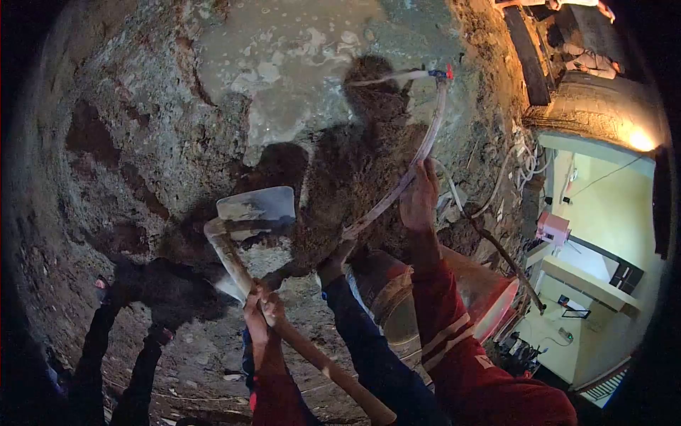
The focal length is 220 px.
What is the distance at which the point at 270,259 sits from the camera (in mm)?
628

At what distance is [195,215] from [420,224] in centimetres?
61.2

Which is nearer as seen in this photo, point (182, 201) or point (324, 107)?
point (182, 201)

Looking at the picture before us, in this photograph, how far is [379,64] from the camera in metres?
0.76

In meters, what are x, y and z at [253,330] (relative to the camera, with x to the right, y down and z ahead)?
(-0.160, 0.242, 0.346)

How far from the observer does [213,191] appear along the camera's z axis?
587mm

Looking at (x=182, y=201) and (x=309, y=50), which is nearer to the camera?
(x=182, y=201)

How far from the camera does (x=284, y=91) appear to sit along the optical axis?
715 millimetres

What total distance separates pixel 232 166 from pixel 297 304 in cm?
68.3

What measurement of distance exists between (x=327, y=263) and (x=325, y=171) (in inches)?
13.46

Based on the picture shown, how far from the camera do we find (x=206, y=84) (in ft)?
1.97

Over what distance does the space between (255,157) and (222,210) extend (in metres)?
0.32

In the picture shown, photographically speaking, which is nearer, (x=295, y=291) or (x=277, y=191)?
(x=277, y=191)

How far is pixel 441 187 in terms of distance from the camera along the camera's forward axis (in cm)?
107.6

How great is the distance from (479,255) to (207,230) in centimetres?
184.0

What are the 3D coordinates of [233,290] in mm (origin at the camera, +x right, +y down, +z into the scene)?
(-357, 299, 651)

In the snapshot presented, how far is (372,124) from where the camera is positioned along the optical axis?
2.188 feet

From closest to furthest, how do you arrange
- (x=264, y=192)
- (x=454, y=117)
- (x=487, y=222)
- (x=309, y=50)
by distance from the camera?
1. (x=264, y=192)
2. (x=309, y=50)
3. (x=454, y=117)
4. (x=487, y=222)

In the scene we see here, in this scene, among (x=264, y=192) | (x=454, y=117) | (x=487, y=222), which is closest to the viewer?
(x=264, y=192)

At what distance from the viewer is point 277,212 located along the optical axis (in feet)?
1.84

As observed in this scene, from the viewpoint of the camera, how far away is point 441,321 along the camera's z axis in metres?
0.29

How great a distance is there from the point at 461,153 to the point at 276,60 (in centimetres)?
108.0

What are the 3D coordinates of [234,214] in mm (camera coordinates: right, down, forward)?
(-253, 27, 498)
